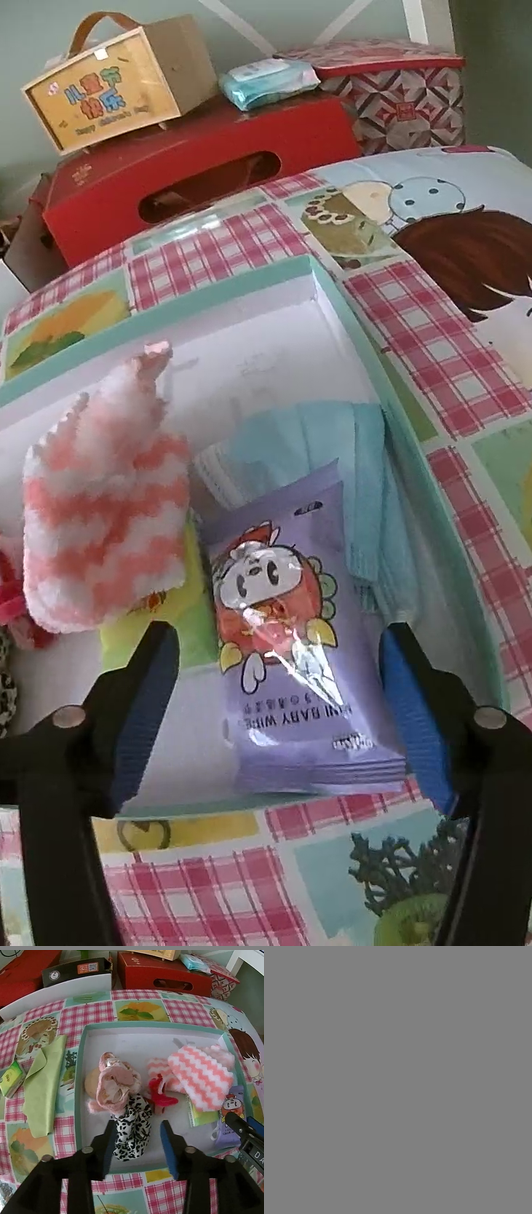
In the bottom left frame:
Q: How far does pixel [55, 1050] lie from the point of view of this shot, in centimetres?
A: 22.6
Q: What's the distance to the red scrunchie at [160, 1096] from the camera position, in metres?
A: 0.179
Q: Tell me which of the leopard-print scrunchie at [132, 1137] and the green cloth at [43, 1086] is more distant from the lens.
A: green cloth
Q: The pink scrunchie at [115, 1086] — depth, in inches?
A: 6.2
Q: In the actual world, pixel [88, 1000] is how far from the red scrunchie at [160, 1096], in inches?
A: 11.1
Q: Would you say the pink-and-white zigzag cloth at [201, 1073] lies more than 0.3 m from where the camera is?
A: no
